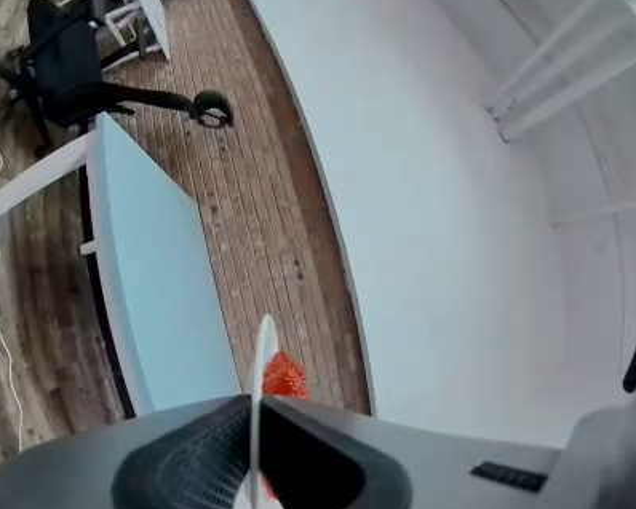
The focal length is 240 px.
table pixel: [151, 276]
can pixel: not found
